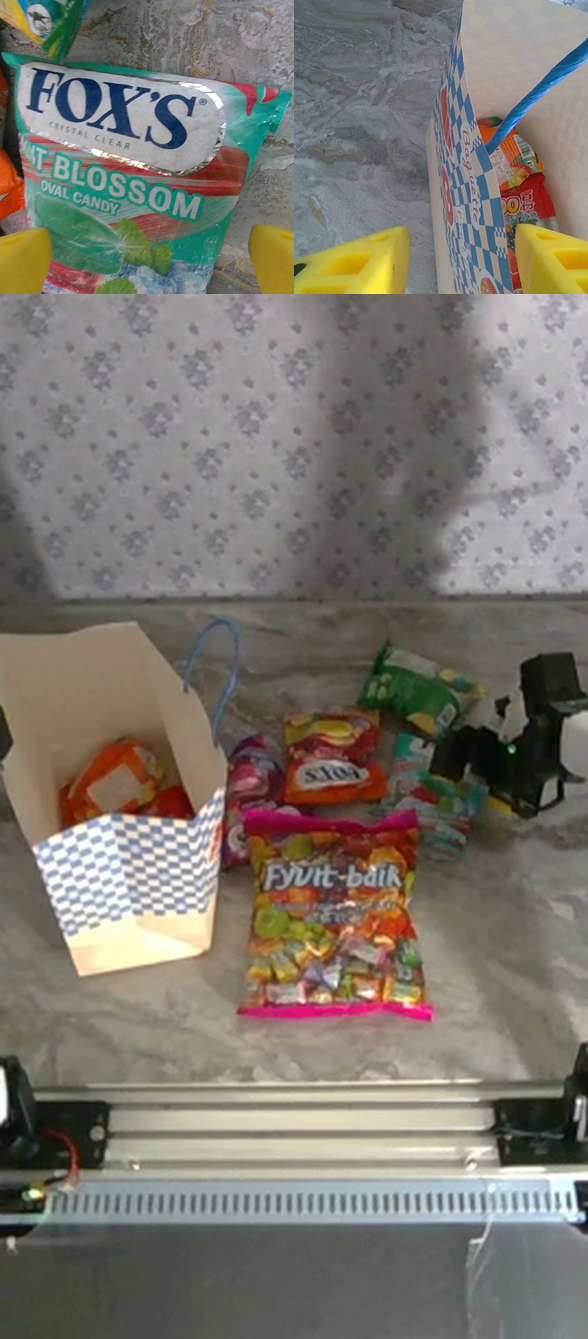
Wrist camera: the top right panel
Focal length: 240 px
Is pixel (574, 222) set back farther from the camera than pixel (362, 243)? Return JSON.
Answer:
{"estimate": true}
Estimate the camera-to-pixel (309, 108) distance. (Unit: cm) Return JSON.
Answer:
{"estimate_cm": 36.8}
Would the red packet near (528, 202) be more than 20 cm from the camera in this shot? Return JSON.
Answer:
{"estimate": true}
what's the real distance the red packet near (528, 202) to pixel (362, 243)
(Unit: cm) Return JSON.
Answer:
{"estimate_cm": 27.2}
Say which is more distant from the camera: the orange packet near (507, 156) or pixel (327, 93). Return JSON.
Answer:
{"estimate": "pixel (327, 93)"}
